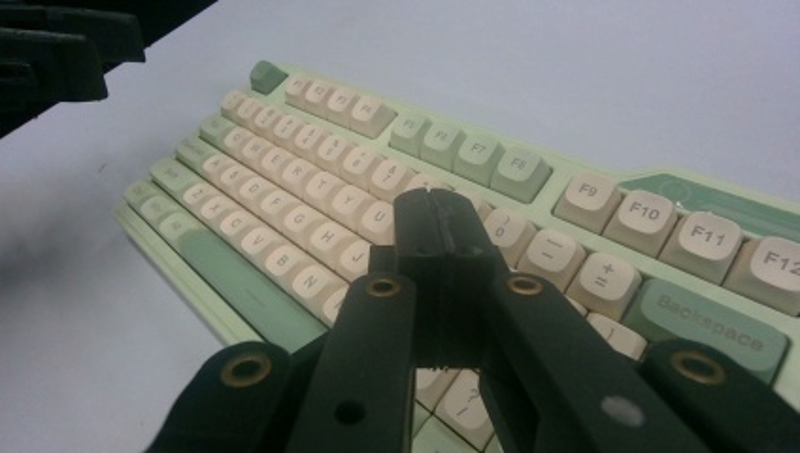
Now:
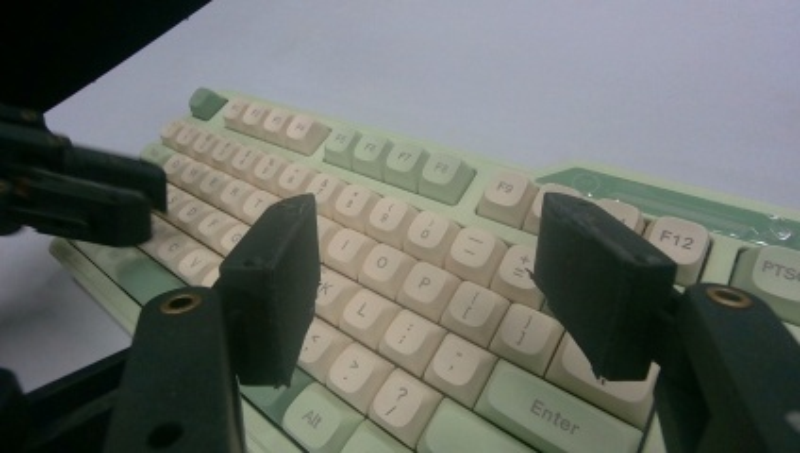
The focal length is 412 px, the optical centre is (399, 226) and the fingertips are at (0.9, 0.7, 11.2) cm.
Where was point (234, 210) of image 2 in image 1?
[296, 190]
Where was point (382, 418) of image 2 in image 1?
[452, 417]
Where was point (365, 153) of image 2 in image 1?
[435, 142]
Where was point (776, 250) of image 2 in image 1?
out of view
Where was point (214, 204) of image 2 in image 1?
[275, 182]
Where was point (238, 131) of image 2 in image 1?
[299, 107]
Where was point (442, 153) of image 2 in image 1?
[518, 148]
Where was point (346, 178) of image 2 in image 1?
[413, 166]
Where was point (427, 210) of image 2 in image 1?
[500, 207]
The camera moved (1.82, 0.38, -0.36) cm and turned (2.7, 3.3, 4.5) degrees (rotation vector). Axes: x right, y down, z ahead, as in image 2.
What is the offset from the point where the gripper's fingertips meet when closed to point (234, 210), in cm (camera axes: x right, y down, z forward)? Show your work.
Match in image 1: (296, 190)
Lens distortion: small
Corrected for the turn = (296, 190) rotated by (-2.7, -3.3, -4.5) degrees = (269, 218)
Disparity in x = 269 - 234 = 35 px
Pixels from centre = 269 - 399 = -130 px
Depth = (focal length · move right - pixels from centre · move ahead) / disparity = (412 · 1.82 - (-130) · (-0.36)) / 35 = (749.84 - 46.8) / 35 = 703.04 / 35 = 20.1 cm
Right of the camera = (x - centre x) · depth / focal length = (234 - 399) · 20.1 / 412 = -8.0 cm
Down from the camera = (y - centre y) · depth / focal length = (210 - 226) · 20.1 / 412 = -0.8 cm
From the fingertips = (right, down, depth) - fingertips = (-8.0, -0.8, 20.1) - (0.9, 0.7, 11.2) = (-8.9, -1.5, 8.9) cm
Would the fingertips close on that exact spot? no
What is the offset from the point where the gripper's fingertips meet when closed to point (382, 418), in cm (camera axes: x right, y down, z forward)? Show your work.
Match in image 1: (452, 417)
Lens distortion: small
Corrected for the turn = (452, 417) rotated by (-2.7, -3.3, -4.5) degrees = (445, 436)
Disparity in x = 445 - 382 = 63 px
Pixels from centre = 445 - 399 = 46 px
Depth = (focal length · move right - pixels from centre · move ahead) / disparity = (412 · 1.82 - 46 · (-0.36)) / 63 = (749.84 - (-16.56)) / 63 = 766.4 / 63 = 12.2 cm
Right of the camera = (x - centre x) · depth / focal length = (382 - 399) · 12.2 / 412 = -0.5 cm
Down from the camera = (y - centre y) · depth / focal length = (418 - 226) · 12.2 / 412 = 5.7 cm
From the fingertips = (right, down, depth) - fingertips = (-0.5, 5.7, 12.2) - (0.9, 0.7, 11.2) = (-1.4, 5.0, 1.0) cm
Would the fingertips close on that exact spot? no
